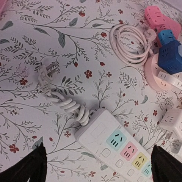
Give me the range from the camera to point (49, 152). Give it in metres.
The depth is 0.217 metres.
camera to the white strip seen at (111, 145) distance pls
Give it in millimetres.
Roughly 223 millimetres.
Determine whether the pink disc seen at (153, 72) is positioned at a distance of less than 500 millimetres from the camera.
yep
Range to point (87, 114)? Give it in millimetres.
217 millimetres or so.
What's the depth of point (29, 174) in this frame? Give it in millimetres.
The depth is 68 millimetres.
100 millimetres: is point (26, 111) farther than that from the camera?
yep
